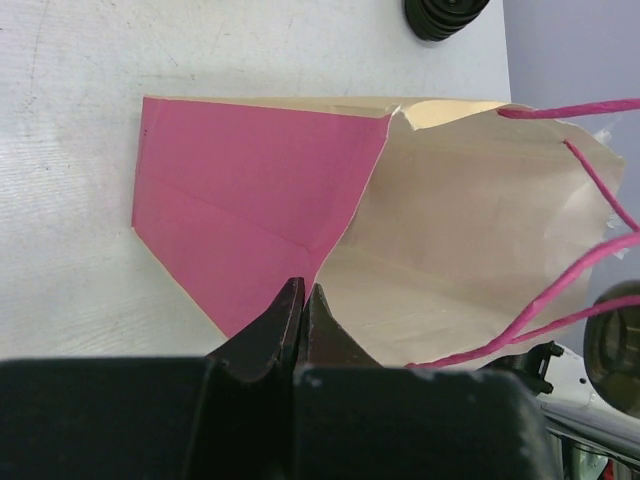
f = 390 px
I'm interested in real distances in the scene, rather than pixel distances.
point-to-point distance pixel column 443, row 49–pixel column 18, row 36 = 20 inches
lens-to-pixel column 18, row 36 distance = 11 inches
deeper object, pixel column 443, row 49 vs pixel column 245, row 149 = pixel column 443, row 49
pixel column 80, row 152 depth from viewpoint = 12 inches
distance from pixel column 245, row 149 to pixel column 317, row 329 = 4 inches
pixel column 317, row 329 range from camera = 4 inches
